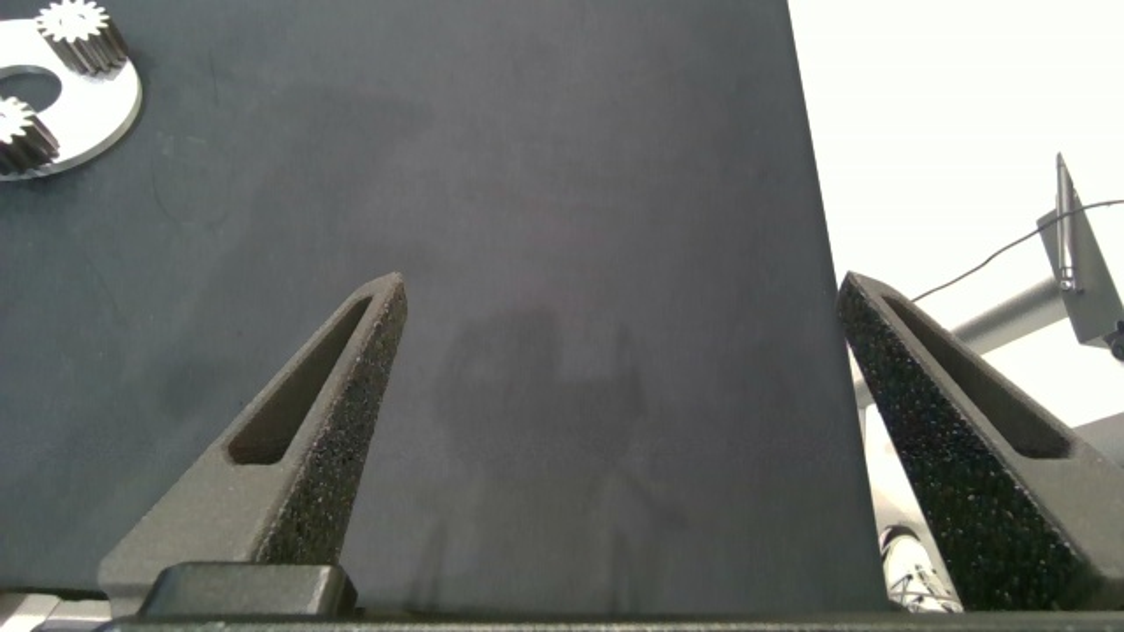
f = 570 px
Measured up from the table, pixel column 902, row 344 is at 0.266 m.
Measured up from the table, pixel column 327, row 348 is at 0.252 m.
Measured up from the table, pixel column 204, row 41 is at 0.000 m.
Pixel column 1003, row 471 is 0.281 m above the table.
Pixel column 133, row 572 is 0.272 m above the table.
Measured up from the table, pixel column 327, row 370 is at 0.253 m.
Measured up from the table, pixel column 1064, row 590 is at 0.285 m.
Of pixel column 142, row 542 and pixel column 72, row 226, pixel column 72, row 226 is lower.
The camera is 0.347 m above the table.
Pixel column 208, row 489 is 0.266 m above the table.
